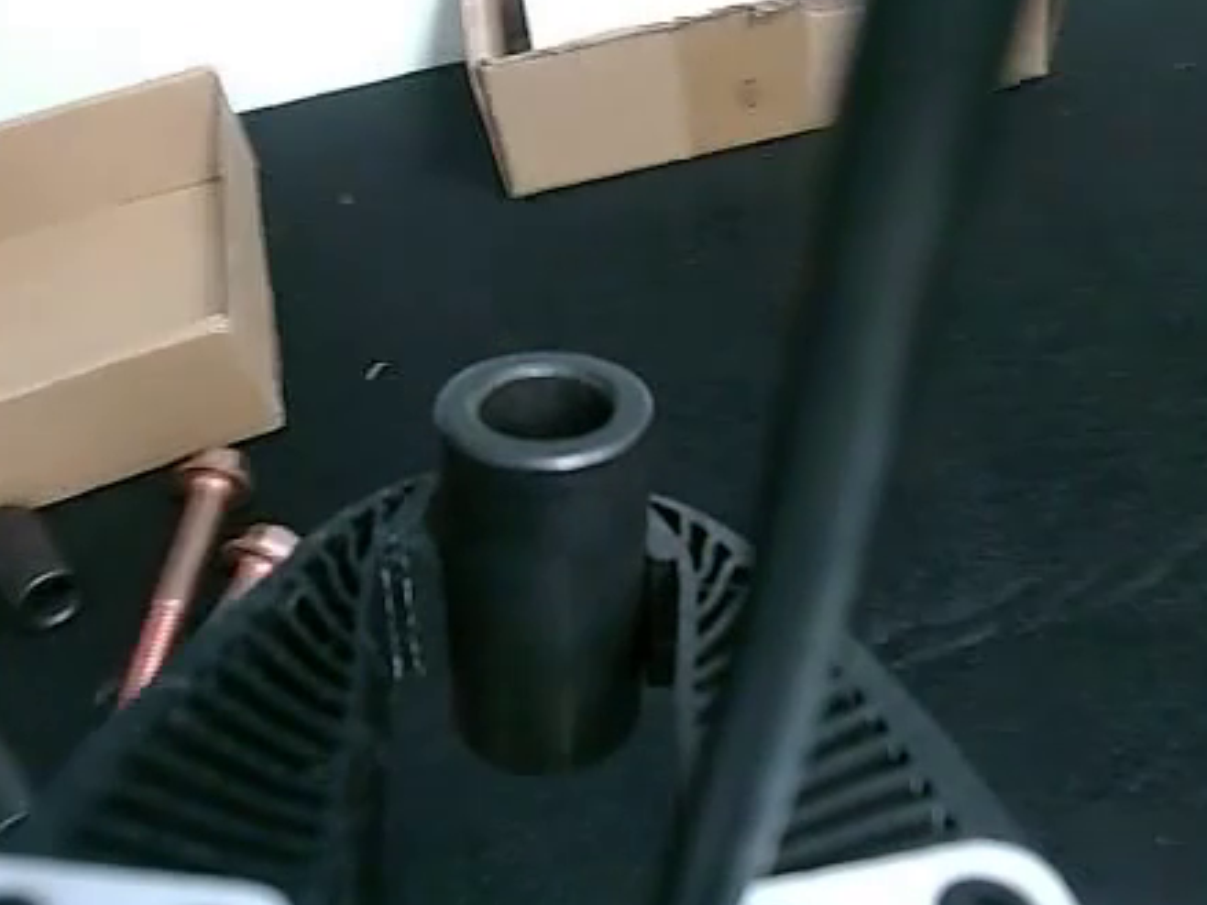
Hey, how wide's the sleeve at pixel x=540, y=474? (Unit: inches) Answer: About 0.7 inches.
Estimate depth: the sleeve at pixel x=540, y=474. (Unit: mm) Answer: It's roughly 101 millimetres from the lens.
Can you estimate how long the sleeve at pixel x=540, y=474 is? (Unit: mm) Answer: It measures roughly 42 millimetres.
